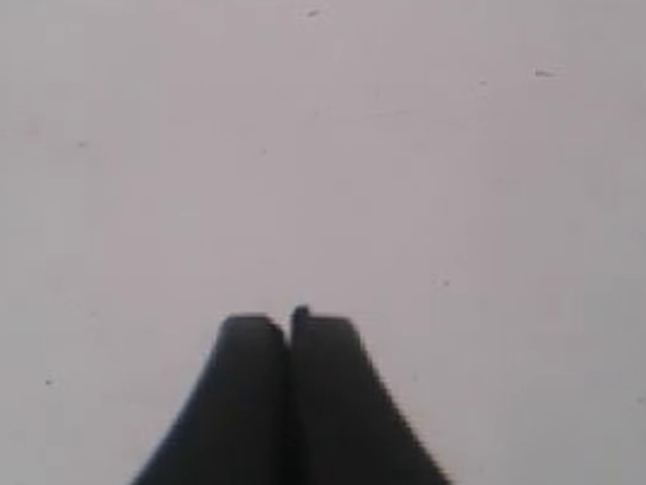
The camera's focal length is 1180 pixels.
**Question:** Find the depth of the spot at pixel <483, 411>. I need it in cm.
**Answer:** 28 cm

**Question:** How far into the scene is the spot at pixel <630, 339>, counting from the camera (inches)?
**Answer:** 12 in

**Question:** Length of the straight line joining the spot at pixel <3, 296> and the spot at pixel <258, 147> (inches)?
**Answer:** 3 in

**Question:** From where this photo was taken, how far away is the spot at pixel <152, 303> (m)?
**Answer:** 0.30 m

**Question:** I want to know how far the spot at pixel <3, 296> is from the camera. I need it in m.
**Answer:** 0.30 m

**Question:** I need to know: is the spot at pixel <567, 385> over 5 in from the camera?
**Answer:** yes

